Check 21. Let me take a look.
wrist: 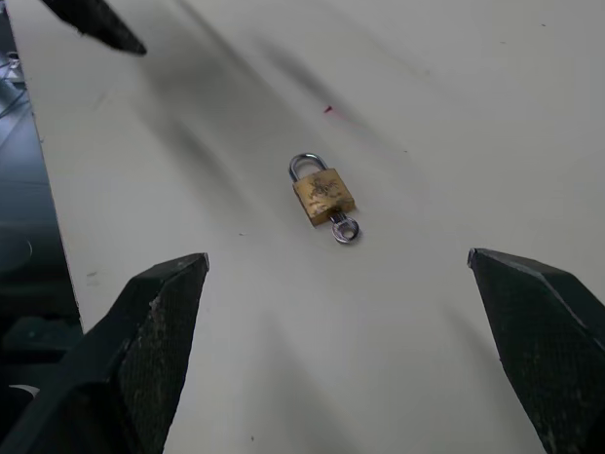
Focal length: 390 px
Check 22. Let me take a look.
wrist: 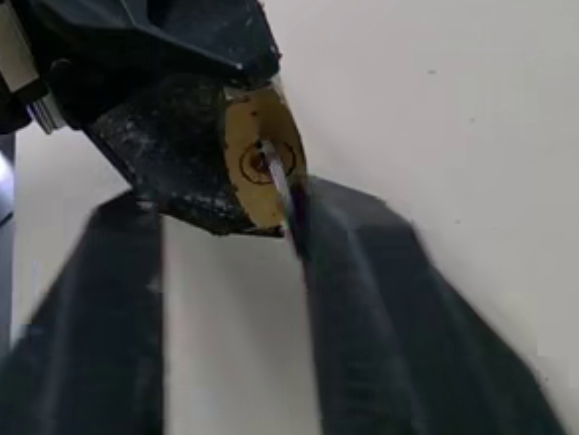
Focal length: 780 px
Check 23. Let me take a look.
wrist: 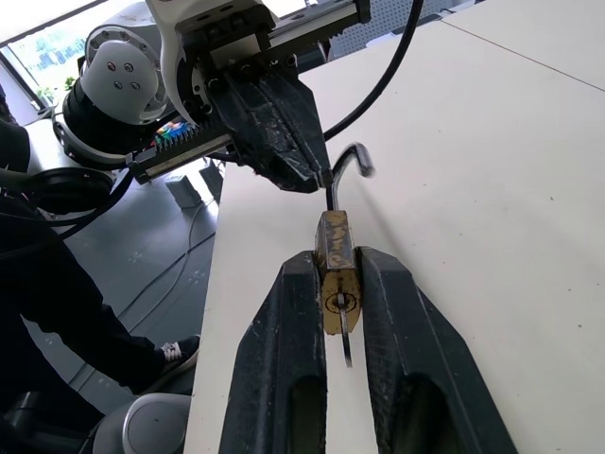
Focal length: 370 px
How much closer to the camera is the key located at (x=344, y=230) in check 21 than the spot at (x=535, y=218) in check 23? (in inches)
2.5 in
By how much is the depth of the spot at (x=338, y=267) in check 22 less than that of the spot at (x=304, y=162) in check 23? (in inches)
1.4 in
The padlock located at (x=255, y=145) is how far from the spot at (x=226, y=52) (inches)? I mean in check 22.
about 0.5 in
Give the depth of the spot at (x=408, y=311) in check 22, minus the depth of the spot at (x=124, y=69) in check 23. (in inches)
-5.6 in
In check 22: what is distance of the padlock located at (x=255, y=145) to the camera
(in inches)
about 4.2 in
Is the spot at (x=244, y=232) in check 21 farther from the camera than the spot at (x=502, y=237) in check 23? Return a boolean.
false
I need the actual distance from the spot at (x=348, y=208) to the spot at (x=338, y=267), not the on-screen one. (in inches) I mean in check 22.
about 0.3 in
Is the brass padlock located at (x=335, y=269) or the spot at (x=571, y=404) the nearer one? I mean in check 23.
the brass padlock located at (x=335, y=269)
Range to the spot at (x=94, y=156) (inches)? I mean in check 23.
about 10.5 in
